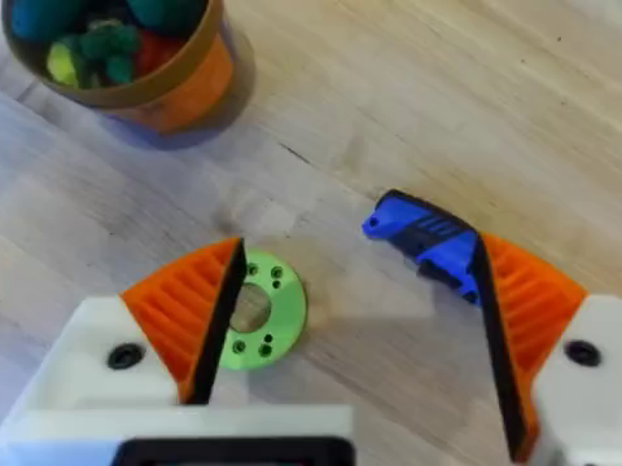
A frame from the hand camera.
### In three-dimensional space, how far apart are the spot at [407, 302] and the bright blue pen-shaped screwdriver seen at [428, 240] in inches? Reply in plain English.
From the spot at [407, 302] to the bright blue pen-shaped screwdriver seen at [428, 240] it is 2.3 inches.

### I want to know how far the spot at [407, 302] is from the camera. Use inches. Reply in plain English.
The range from the camera to the spot at [407, 302] is 15.0 inches.

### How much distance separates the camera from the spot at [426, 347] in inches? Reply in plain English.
The range from the camera to the spot at [426, 347] is 14.7 inches.

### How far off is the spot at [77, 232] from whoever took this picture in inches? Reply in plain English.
The distance between the lens and the spot at [77, 232] is 15.4 inches.

